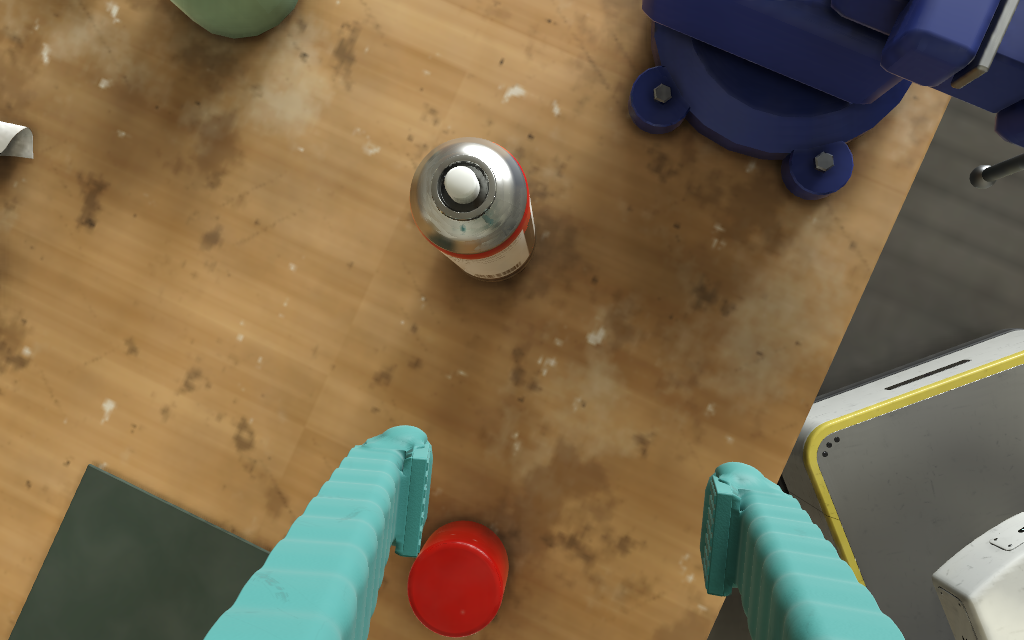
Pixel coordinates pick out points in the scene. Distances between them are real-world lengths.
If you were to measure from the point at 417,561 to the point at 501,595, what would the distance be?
0.195 ft

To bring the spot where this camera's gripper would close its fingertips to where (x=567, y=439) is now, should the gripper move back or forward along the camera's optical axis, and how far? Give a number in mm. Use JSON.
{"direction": "forward", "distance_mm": 215}

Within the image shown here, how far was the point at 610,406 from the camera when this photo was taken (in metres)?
0.506

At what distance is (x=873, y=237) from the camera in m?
0.499

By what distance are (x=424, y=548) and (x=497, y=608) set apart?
0.062 meters

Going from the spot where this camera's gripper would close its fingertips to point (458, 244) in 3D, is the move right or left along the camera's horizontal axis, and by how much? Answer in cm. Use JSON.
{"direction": "left", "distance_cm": 5.0}

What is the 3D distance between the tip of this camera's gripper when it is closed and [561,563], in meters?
0.234

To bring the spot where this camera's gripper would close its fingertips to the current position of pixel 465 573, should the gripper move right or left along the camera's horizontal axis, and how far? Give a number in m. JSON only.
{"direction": "left", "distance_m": 0.052}

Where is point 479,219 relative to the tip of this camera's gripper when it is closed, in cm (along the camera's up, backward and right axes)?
(12.7, -5.9, -3.8)

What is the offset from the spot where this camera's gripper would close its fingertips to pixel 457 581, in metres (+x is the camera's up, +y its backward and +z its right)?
(-0.095, -0.165, -0.058)

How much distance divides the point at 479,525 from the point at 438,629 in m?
0.076

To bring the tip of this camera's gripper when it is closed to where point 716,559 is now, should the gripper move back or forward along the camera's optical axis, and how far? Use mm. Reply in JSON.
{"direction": "back", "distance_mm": 39}

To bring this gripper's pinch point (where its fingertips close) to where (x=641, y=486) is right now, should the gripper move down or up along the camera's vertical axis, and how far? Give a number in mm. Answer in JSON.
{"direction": "down", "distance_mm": 43}

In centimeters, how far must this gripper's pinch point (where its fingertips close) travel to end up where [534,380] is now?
22.0

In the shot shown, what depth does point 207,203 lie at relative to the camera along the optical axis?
529 millimetres

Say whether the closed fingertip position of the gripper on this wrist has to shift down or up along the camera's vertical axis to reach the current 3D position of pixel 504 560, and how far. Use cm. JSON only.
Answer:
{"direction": "down", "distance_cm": 9.2}

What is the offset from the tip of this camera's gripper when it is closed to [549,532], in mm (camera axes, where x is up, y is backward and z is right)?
(-77, -213, 5)

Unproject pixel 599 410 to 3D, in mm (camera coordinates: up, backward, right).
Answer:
(-66, -506, 64)

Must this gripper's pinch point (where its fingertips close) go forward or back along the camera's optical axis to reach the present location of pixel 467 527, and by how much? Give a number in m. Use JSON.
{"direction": "forward", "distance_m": 0.199}

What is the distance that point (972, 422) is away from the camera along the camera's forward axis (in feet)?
3.435
